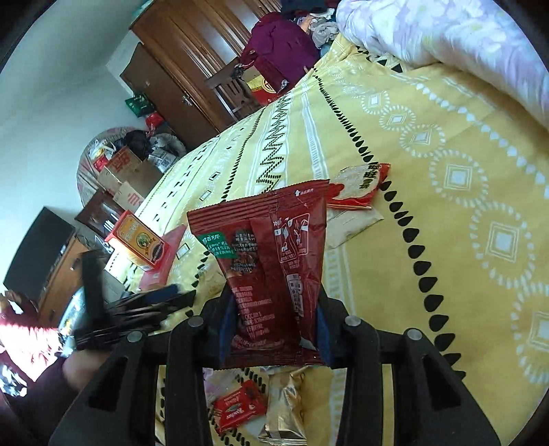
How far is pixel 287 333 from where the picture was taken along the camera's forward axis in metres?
0.101

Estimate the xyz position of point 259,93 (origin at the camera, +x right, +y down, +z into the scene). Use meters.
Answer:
(-0.107, -1.024, 1.365)

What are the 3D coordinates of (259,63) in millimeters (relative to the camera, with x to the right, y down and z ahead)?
(-96, -1131, 1121)

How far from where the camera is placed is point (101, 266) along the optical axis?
0.520 feet

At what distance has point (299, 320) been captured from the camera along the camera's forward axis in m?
0.098

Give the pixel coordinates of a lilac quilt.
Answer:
(446, 34)

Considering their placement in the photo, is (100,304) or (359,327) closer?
(359,327)

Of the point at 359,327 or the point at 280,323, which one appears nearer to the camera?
the point at 359,327

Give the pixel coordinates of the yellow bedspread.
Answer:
(463, 240)

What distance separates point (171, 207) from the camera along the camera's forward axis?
67.9 centimetres

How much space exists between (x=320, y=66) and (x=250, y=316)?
121.2cm

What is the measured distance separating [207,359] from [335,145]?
383mm

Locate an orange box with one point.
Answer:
(137, 240)

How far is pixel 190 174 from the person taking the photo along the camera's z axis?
84.8 centimetres

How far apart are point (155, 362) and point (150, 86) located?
116.99 inches

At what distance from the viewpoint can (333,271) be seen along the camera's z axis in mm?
208

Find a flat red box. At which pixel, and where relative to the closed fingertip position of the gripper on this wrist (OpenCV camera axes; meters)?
(171, 242), offset (-0.251, -0.001, 0.343)

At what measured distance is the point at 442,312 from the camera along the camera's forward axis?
11.6 centimetres

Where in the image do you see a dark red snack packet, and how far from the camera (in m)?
(271, 261), 0.093 m

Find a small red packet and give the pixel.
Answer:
(240,408)

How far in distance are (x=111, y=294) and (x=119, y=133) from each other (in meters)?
2.365

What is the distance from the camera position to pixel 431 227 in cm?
16.4
